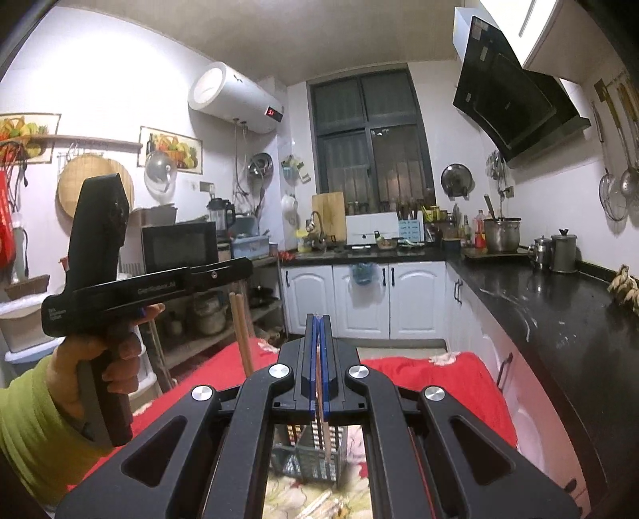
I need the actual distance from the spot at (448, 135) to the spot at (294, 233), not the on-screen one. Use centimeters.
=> 177.5 cm
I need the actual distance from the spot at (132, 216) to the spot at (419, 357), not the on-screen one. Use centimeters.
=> 195.5 cm
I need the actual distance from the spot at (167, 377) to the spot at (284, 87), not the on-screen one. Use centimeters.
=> 287.3 cm
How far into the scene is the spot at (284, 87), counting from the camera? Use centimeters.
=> 224.5 cm
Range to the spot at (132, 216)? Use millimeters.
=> 933 mm
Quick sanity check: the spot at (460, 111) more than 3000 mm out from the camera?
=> No
